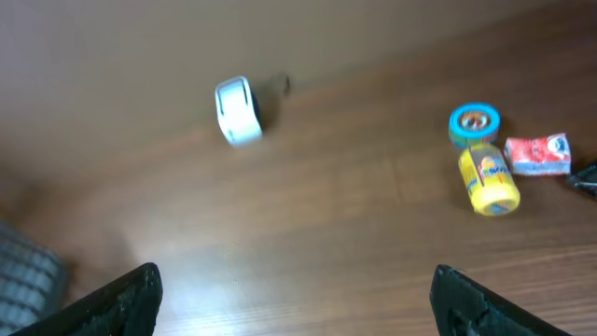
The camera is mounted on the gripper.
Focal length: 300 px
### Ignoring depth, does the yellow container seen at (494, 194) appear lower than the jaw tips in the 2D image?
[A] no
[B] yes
A

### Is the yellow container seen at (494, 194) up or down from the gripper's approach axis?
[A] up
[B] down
B

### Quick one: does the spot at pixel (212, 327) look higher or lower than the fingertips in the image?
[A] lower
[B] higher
A

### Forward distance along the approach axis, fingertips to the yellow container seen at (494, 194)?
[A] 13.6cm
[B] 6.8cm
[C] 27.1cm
C

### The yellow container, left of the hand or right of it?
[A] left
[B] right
B

